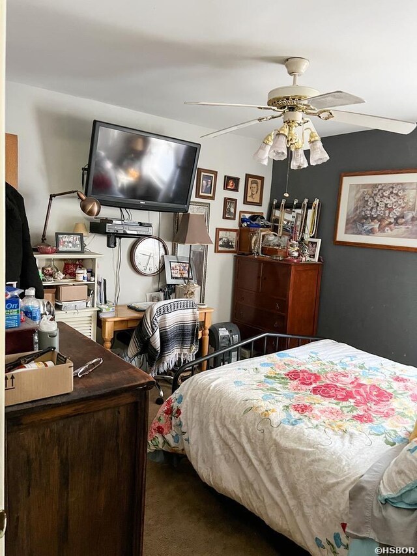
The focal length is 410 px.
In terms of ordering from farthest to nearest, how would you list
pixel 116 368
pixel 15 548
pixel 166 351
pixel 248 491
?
pixel 166 351
pixel 248 491
pixel 116 368
pixel 15 548

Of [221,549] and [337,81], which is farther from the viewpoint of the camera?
[337,81]

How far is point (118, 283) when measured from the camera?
3834 mm

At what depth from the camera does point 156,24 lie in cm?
202

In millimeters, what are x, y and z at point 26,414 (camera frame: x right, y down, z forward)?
(-490, 368, 1103)

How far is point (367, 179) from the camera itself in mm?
3811

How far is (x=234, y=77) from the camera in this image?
2.67 meters

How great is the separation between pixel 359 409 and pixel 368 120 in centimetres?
152

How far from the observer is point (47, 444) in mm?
1157

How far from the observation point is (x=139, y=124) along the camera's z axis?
12.2 ft

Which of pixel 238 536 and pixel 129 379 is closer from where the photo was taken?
pixel 129 379

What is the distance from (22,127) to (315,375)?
9.25 ft

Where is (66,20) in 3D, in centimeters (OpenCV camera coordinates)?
(-71, -128, 204)

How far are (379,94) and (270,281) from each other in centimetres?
194

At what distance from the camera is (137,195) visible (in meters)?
3.56

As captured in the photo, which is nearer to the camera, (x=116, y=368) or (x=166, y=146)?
(x=116, y=368)

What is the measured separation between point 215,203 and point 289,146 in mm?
2078

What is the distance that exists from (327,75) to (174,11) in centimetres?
110

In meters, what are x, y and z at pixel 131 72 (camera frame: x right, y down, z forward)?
(-0.51, -1.36, 2.71)

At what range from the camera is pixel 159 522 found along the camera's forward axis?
2.06 m

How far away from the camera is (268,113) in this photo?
341 cm

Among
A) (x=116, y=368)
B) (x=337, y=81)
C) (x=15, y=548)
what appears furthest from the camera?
(x=337, y=81)

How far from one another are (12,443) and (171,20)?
193 centimetres
